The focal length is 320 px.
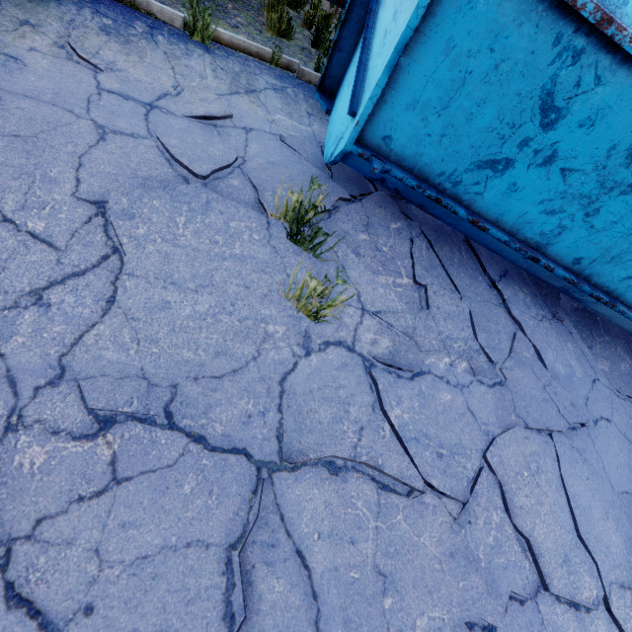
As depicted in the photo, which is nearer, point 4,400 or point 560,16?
point 4,400

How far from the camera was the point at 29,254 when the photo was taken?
1.81m

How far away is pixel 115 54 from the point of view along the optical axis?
301 centimetres

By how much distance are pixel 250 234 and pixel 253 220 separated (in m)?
0.16

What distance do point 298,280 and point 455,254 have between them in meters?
2.18

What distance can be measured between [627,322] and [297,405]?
3.96 m

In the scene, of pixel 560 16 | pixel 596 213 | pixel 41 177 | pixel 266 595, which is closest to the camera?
pixel 266 595

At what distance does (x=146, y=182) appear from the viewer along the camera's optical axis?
7.98ft

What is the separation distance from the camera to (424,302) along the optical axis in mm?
3059

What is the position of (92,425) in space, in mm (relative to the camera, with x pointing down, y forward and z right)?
(527, 1526, -1080)

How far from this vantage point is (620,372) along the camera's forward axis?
3.84 meters

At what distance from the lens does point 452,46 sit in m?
2.06

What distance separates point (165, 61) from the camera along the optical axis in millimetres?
3387

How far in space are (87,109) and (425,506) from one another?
386 cm

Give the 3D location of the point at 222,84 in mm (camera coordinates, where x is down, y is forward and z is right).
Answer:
(-2654, 3621, -1069)

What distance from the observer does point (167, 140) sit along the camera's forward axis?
8.92 ft

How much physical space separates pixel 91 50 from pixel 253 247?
98.5 inches

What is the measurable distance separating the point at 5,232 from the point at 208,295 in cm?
117

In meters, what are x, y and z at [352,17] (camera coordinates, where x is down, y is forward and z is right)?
(-3.39, 3.59, 0.41)

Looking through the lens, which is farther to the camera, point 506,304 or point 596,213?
point 506,304

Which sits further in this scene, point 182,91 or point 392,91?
point 182,91

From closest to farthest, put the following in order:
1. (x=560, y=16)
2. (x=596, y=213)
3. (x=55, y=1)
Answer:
(x=560, y=16)
(x=596, y=213)
(x=55, y=1)

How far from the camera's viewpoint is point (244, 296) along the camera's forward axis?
2.22 meters
